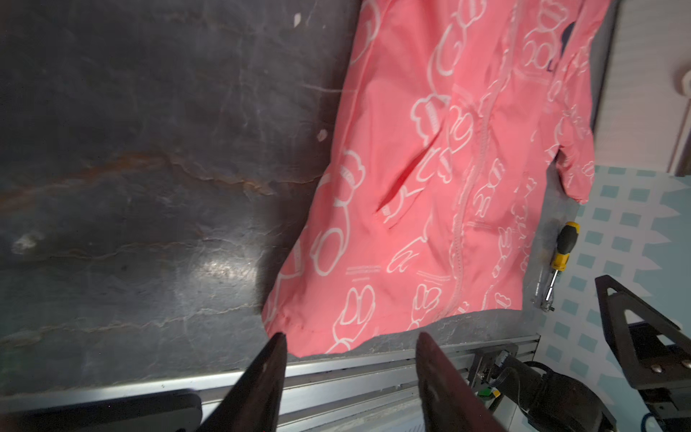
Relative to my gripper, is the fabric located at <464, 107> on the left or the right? I'd say right.
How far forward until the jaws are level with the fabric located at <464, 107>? The fabric located at <464, 107>: 7.0 inches.
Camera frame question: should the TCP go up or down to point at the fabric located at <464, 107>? Up, in the image.
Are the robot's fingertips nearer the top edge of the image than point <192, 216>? No.
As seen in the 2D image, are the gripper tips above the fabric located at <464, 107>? No.
